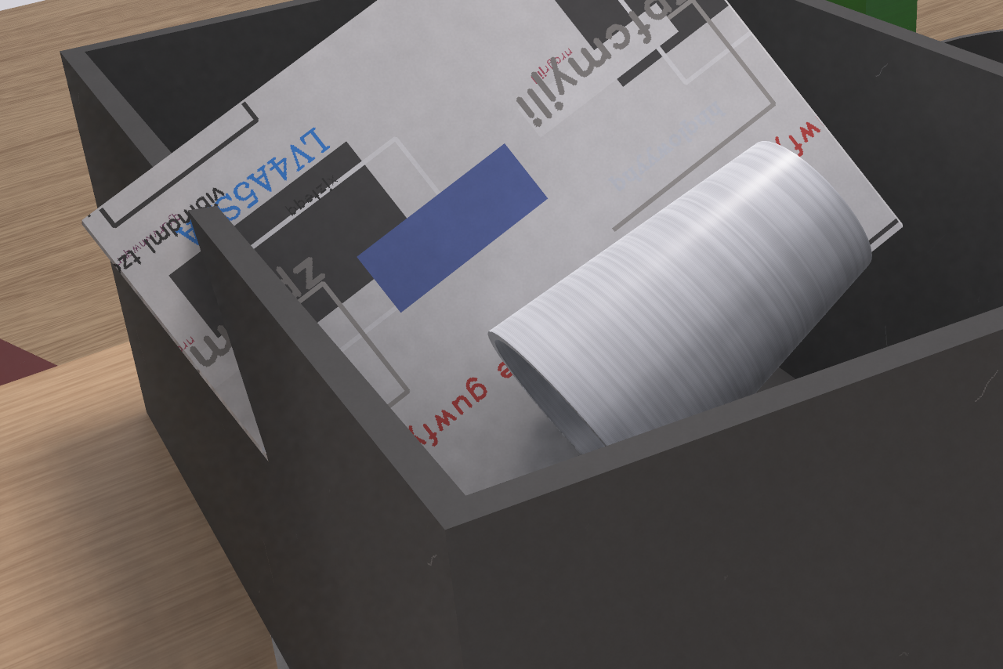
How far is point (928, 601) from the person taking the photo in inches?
14.53

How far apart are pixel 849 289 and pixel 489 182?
0.656ft

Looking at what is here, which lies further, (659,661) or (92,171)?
(92,171)

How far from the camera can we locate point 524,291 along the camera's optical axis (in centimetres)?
45.2

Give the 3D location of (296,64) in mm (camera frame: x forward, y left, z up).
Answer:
(451, 62, 81)

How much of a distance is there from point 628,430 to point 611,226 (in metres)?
0.09

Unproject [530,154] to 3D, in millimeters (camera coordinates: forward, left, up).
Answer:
(456, -9, 55)

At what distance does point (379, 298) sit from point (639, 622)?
15.7cm

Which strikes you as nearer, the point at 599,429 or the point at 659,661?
the point at 659,661

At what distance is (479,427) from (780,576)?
0.13 m

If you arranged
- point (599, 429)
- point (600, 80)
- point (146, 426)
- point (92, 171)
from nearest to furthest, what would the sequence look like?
1. point (599, 429)
2. point (600, 80)
3. point (92, 171)
4. point (146, 426)

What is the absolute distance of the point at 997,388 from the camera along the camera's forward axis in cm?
34.8

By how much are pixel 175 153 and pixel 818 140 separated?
196mm

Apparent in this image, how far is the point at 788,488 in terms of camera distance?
13.02 inches

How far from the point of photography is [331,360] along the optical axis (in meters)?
0.36

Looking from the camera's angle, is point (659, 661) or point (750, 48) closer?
point (659, 661)

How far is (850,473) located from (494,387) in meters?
0.14

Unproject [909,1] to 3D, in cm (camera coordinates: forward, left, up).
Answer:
(314.9, -85.5, 69.9)

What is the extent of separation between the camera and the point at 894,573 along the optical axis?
359 millimetres

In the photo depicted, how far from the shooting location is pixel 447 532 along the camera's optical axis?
0.962 feet

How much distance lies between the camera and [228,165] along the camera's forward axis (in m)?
0.45

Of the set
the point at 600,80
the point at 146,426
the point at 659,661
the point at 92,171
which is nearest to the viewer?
the point at 659,661

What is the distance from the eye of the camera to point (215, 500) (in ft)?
1.85
